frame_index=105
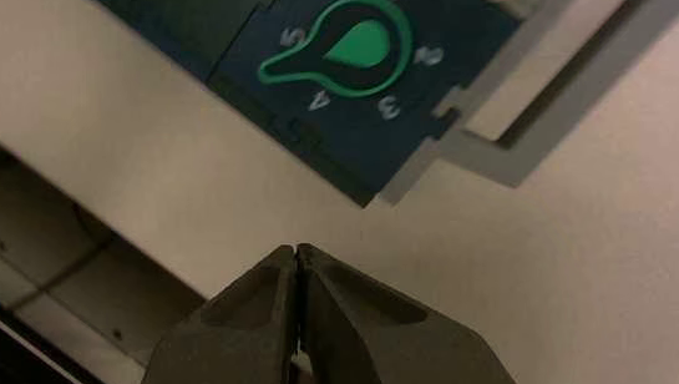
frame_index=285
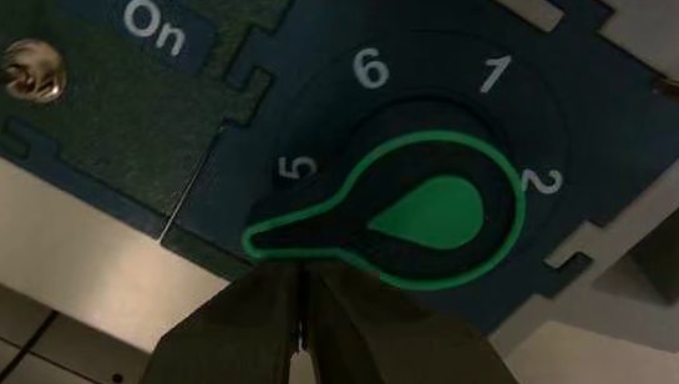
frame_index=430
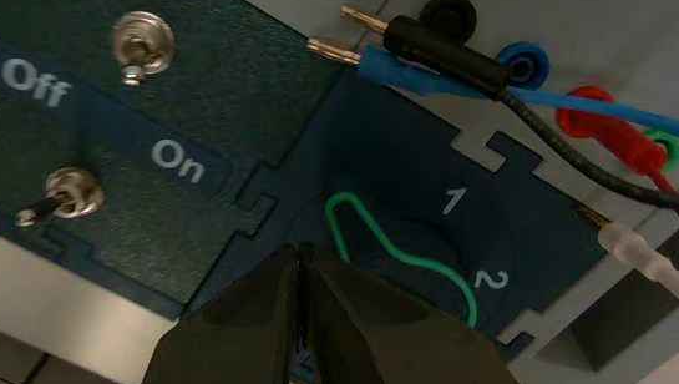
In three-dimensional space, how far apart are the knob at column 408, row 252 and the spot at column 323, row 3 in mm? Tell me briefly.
Roughly 76 mm in a straight line.

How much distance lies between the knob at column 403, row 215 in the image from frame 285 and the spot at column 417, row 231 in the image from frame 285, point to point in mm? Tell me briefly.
Roughly 5 mm in a straight line.

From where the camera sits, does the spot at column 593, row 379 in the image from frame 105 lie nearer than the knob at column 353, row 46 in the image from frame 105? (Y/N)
N.

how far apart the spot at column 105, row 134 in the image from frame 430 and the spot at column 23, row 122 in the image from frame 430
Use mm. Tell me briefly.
Straight line: 25 mm.

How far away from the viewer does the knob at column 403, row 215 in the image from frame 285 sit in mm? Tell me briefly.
About 124 mm from the camera.

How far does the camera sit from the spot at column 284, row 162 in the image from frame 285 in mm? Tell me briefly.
Roughly 140 mm.

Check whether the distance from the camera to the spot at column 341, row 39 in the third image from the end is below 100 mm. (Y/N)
N.

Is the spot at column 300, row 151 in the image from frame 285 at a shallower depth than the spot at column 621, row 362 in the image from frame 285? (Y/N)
Y.

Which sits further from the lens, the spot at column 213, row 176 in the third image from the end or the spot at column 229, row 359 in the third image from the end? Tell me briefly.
The spot at column 213, row 176 in the third image from the end.

